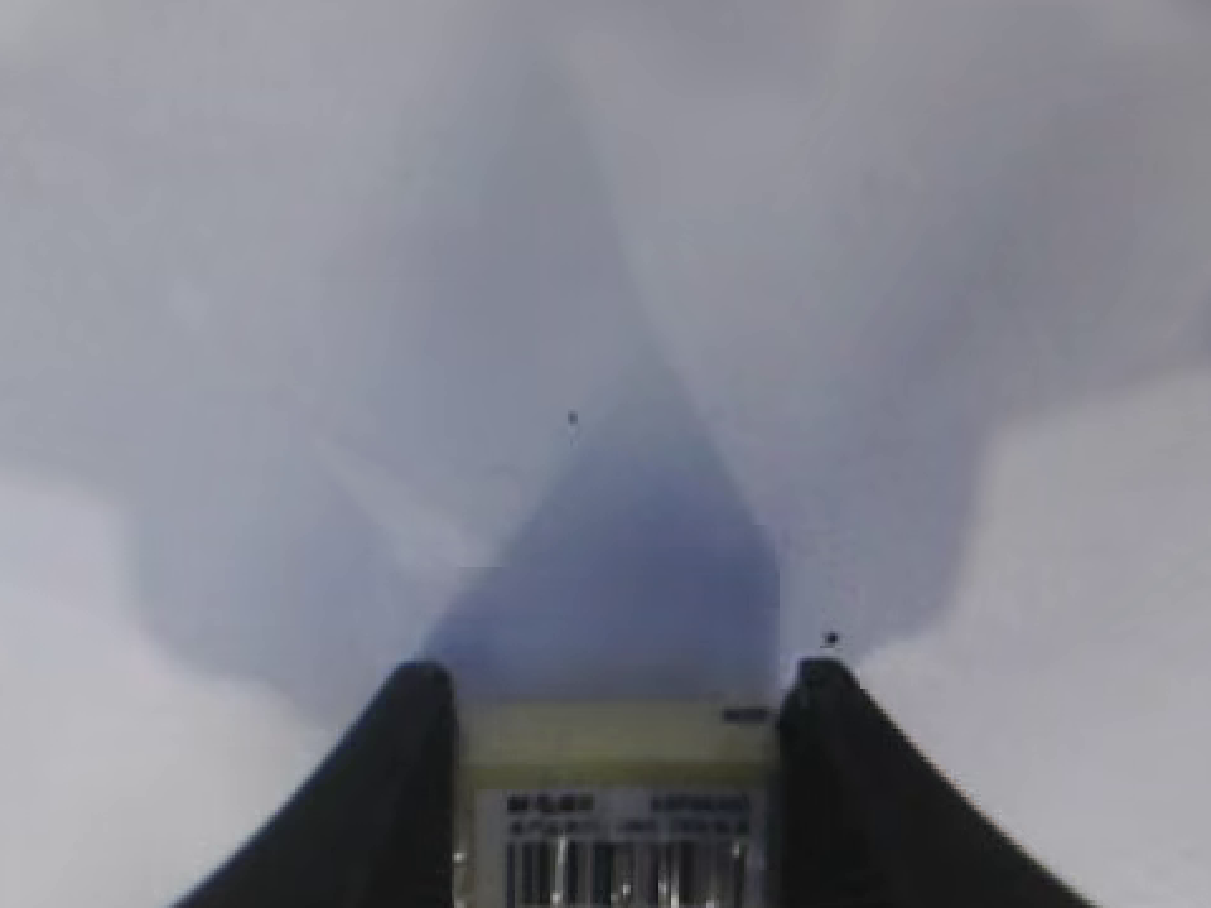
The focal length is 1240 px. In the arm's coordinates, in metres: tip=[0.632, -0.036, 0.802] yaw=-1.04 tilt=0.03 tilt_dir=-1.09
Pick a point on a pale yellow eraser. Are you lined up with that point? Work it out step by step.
Pale yellow eraser: pixel (611, 856)
Going straight down, the gripper lands at: (610, 698)
Offset right in the picture ~ -0.001 m
Offset up in the picture ~ -0.008 m
Picture right, in the arm's axes = (cos(yaw), sin(yaw)) = (cos(-1.04), sin(-1.04)) = (0.506, -0.862)
Picture up, in the arm's axes = (-sin(yaw), cos(yaw)) = (0.862, 0.506)
Move = offset right * picture right + offset up * picture up = -0.001 * (0.506, -0.862) + (-0.008) * (0.862, 0.506) = (-0.007, -0.003) m
Target = tip + move = (0.632, -0.036) + (-0.007, -0.003) = (0.625, -0.039) m
Length of the move = sqrt((-0.007)**2 + (-0.003)**2) = 0.008 m
Lined up (within 0.02 m)? 0.008 < 0.02, so yes
